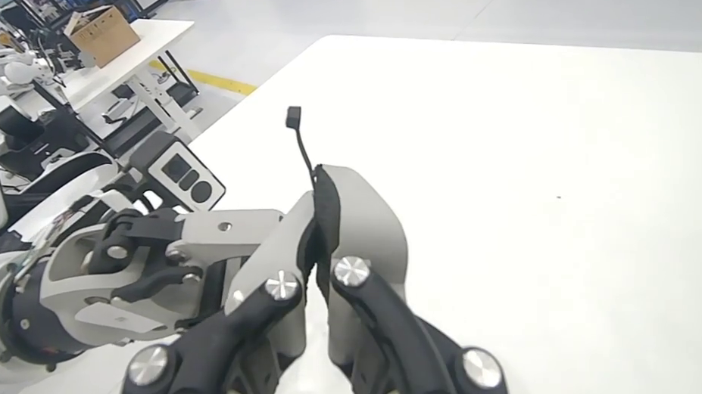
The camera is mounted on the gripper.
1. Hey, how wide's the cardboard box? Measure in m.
0.23 meters
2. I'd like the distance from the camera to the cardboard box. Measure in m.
1.42 meters
